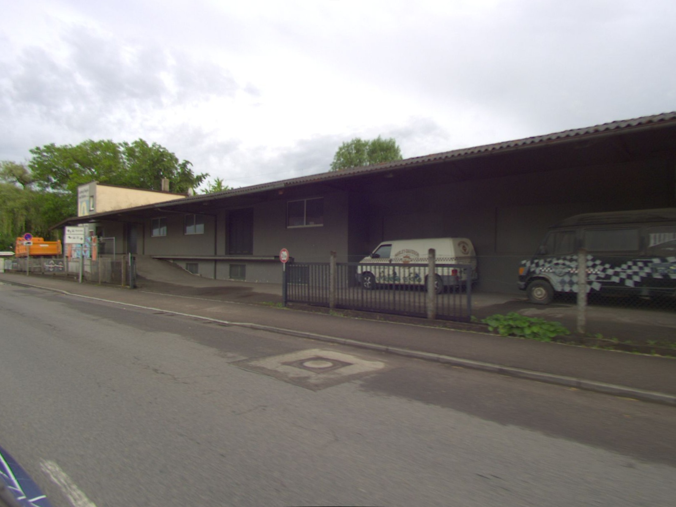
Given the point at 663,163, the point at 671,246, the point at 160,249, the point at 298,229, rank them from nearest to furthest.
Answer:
the point at 671,246
the point at 663,163
the point at 298,229
the point at 160,249

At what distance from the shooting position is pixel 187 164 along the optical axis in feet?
156

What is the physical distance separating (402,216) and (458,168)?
11.3 ft

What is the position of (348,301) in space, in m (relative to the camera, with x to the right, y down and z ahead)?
(0.33, 1.48, 13.51)

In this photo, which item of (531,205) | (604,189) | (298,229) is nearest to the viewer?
(604,189)

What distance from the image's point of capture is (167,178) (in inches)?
1826

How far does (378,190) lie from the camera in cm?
1850

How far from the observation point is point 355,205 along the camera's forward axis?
18.1 m

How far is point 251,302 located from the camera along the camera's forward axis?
14.8 m

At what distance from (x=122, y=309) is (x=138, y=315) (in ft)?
7.82

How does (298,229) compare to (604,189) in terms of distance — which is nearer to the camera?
(604,189)

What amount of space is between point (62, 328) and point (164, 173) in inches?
1565

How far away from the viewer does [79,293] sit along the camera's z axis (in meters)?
21.0

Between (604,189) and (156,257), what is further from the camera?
(156,257)

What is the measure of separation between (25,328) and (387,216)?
42.6 feet

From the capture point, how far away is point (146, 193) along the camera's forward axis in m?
42.0

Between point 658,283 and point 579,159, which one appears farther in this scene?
point 579,159

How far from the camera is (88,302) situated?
17422mm

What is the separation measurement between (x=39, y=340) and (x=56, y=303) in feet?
33.4

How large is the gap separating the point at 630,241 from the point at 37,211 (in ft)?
185

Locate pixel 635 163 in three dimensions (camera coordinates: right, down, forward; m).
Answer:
(8.62, -2.53, 12.23)

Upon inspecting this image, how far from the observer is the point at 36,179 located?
1891 inches

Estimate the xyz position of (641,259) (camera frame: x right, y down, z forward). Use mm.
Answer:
(7207, 144, 10008)
